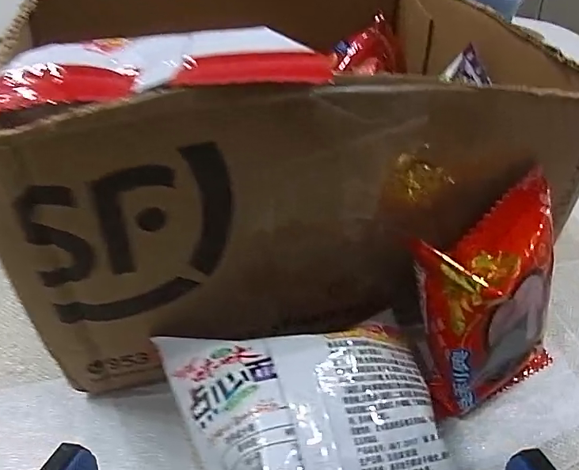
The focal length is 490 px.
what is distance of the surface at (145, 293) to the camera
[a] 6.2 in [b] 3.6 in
[a]

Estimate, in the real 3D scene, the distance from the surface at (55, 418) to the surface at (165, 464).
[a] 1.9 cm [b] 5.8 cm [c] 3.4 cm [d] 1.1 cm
[b]

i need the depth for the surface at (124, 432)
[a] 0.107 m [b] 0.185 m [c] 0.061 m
[b]

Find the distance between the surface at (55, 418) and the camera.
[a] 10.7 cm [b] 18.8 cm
[b]

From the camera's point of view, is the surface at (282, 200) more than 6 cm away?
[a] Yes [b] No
[a]

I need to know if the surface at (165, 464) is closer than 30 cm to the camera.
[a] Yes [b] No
[a]

